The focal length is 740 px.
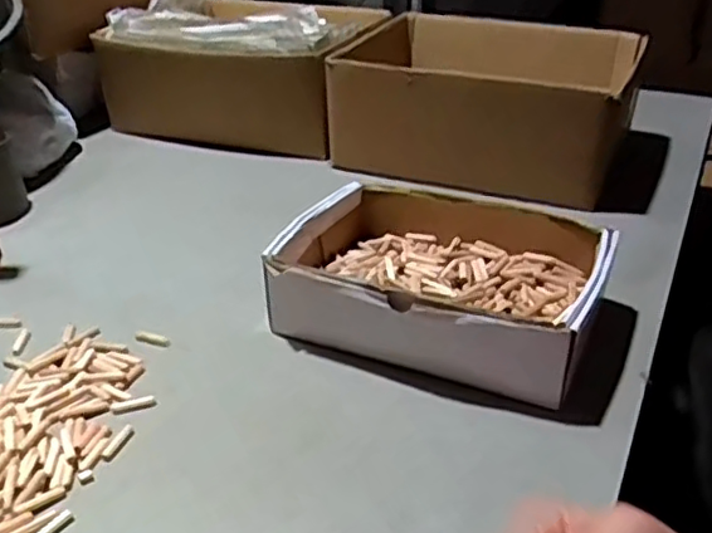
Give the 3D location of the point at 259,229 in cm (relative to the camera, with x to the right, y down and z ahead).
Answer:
(-9.6, -3.7, 74.4)

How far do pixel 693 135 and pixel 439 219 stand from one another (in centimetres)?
54.4

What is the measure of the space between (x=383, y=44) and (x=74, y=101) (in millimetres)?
439

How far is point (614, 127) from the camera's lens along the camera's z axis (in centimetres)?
81.1

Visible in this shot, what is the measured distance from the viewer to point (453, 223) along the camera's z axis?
655mm

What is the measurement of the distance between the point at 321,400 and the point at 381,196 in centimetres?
23.4

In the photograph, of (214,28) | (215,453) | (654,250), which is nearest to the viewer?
(215,453)

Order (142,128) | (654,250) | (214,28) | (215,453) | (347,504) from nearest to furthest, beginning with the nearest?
(347,504), (215,453), (654,250), (214,28), (142,128)

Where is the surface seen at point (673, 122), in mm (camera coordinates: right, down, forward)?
(430, -194, 994)

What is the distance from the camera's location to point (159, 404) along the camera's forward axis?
0.51 m

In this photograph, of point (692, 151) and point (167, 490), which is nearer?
point (167, 490)

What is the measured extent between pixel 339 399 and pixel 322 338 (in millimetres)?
72

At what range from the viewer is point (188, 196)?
815 mm

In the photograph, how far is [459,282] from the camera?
601 mm

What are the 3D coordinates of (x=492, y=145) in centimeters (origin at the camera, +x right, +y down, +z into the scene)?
(15.2, -13.4, 82.3)

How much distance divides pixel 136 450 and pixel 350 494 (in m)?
0.15

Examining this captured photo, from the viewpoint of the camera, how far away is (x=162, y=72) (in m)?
0.97

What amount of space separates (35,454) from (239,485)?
0.430ft

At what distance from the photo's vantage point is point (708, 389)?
940mm

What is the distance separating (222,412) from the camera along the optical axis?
1.630 ft

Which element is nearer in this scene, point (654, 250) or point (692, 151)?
point (654, 250)

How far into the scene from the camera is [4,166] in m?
0.75
